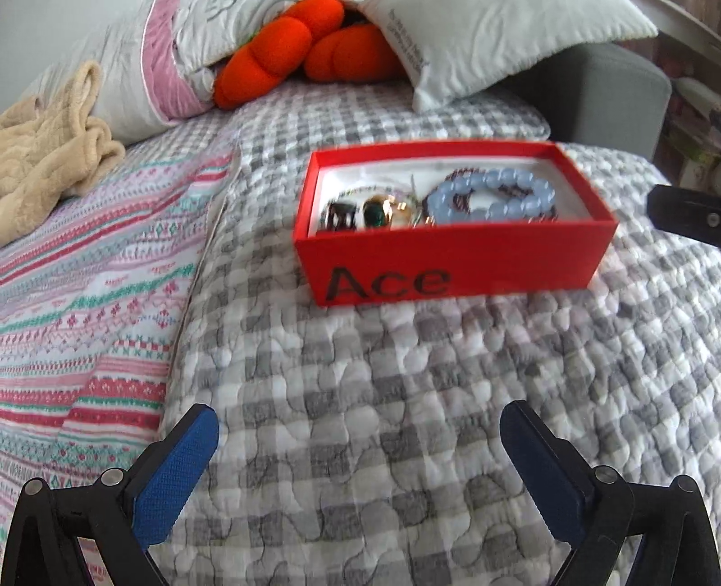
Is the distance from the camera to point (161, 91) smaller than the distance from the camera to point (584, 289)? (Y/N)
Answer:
N
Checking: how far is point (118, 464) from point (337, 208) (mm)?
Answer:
253 millimetres
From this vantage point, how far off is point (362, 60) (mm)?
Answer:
471 millimetres
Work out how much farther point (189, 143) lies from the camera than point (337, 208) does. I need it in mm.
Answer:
381 millimetres
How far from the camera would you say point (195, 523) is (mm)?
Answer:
125 millimetres
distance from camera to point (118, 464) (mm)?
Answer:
188 millimetres
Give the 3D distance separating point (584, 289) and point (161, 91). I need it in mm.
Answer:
830 millimetres
